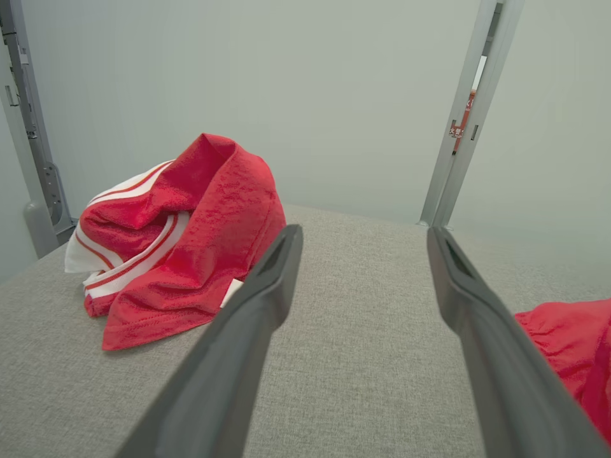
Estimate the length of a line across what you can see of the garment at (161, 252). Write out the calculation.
True span ≈ 16.8 cm
Edges: (85, 297), (274, 188)
Apparent span = √((274 − 85)² + (297 − 188)²) = 218 px
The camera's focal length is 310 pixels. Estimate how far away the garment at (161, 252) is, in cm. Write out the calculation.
Depth = focal length × true span / apparent span = 310 × 16.8 / 218 = 23.9 cm
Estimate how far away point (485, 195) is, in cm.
77.3
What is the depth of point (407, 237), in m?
0.441
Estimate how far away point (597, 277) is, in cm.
42.7
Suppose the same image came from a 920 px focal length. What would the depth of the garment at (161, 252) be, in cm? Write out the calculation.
Depth = focal length × true span / apparent span = 920 × 16.8 / 218 = 70.9 cm
